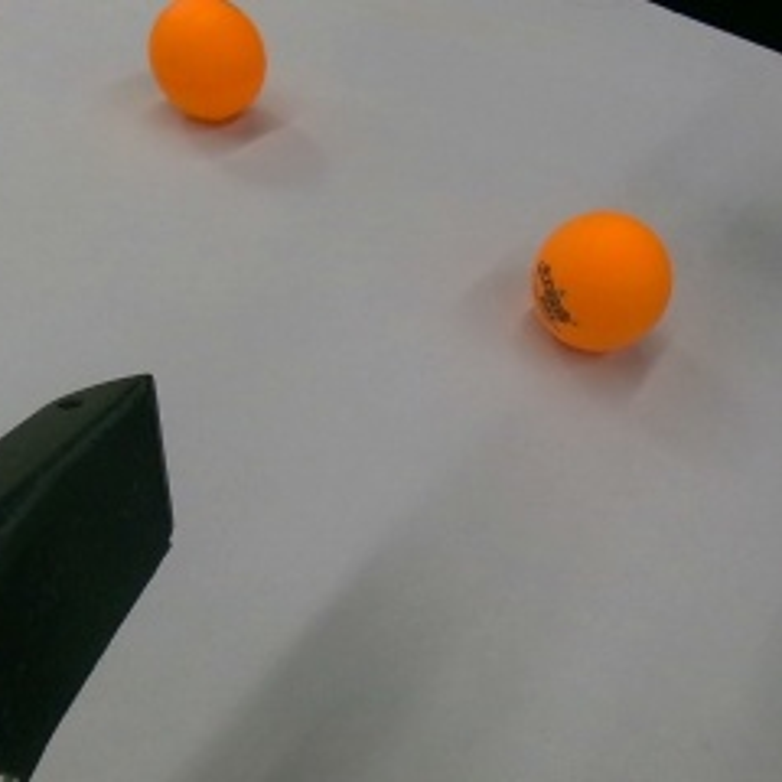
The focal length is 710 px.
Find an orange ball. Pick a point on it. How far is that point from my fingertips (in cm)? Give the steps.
Where the fingertips would meet: at (496, 403), depth: about 11.2 cm
Orange ball: at (206, 37), depth: about 23.6 cm
Ahead = object depth - fingertip depth = 23.6 - 11.2 = 12.4 cm
Right of the fingertips: about -8.6 cm
Down from the fingertips: about -12.1 cm
Total distance = sqrt(ahead^2 + right^2 + down^2) = sqrt(12.4^2 + (-8.6)^2 + (-12.1)^2) = 19.3 cm
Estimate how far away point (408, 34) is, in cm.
33.3
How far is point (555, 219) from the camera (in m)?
0.258
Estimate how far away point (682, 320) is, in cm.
23.4
